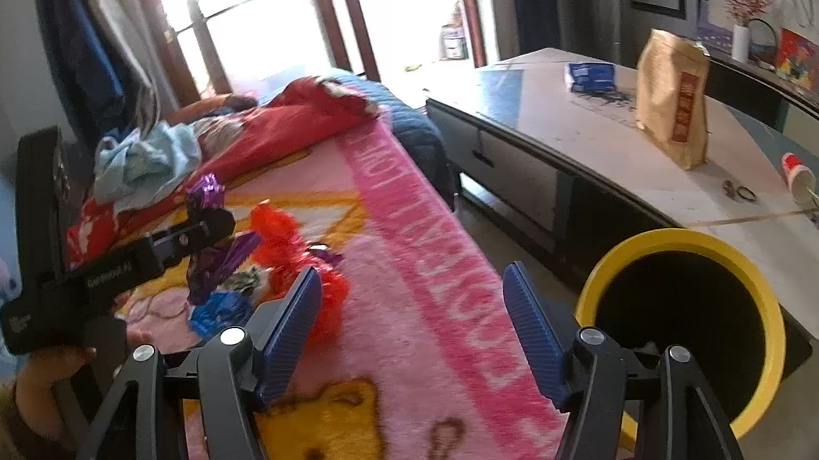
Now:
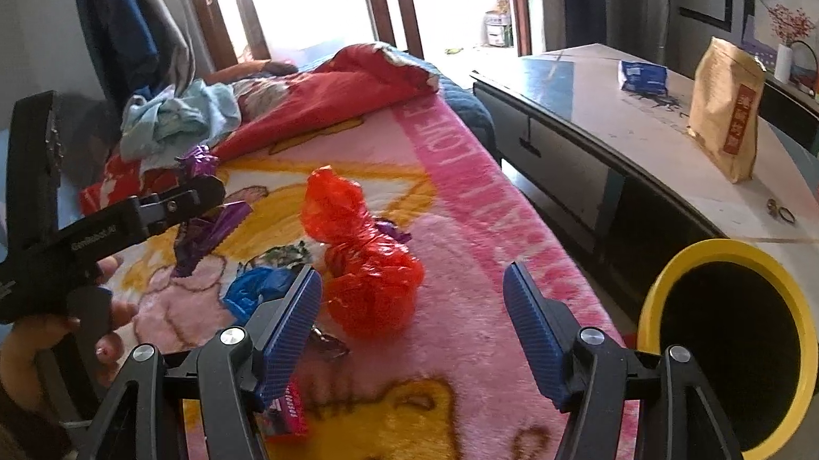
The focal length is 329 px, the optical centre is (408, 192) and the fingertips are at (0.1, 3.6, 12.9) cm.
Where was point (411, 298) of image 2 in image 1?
[338, 310]
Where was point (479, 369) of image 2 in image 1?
[400, 369]
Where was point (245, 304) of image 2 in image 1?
[207, 324]
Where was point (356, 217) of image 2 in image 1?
[289, 243]
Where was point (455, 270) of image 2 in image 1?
[381, 284]
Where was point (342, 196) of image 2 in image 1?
[279, 226]
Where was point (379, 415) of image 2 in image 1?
[317, 411]
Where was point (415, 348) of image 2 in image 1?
[345, 353]
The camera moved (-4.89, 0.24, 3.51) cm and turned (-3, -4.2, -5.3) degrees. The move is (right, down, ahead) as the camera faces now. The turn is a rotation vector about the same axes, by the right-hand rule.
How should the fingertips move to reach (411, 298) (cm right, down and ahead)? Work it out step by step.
Same point in image 1: (338, 310)
Lens distortion: too large to triangulate
Depth ≈ 22.0 cm
Right of the camera ≈ 0.2 cm
Down from the camera ≈ 7.3 cm
From the fingertips = (right, down, depth) − fingertips = (0.2, 7.3, 22.0) − (0.1, 3.6, 12.9) = (0.1, 3.7, 9.1) cm
Between the fingers? no
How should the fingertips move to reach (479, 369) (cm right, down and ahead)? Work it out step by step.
Same point in image 1: (400, 369)
Lens distortion: too large to triangulate
Depth ≈ 19.1 cm
Right of the camera ≈ 4.7 cm
Down from the camera ≈ 11.7 cm
From the fingertips = (right, down, depth) − fingertips = (4.7, 11.7, 19.1) − (0.1, 3.6, 12.9) = (4.6, 8.1, 6.2) cm
Between the fingers? no
